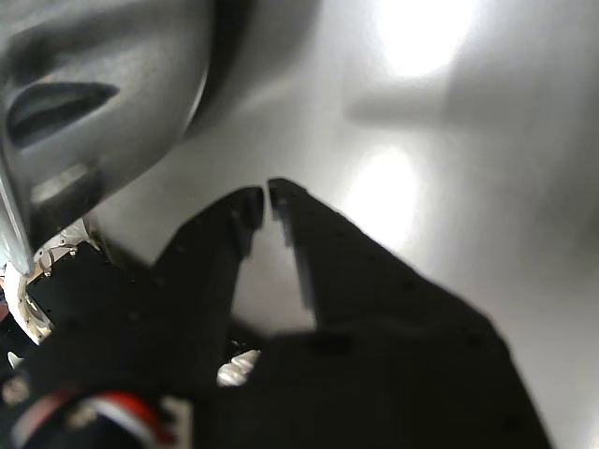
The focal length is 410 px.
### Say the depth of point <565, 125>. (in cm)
9.0 centimetres.

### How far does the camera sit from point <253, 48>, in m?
0.142 metres.

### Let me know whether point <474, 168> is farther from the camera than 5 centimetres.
Yes.

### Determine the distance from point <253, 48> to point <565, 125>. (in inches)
4.5 inches.

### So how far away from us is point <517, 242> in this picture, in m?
0.121 metres.

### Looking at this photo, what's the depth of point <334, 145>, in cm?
14.7 centimetres.

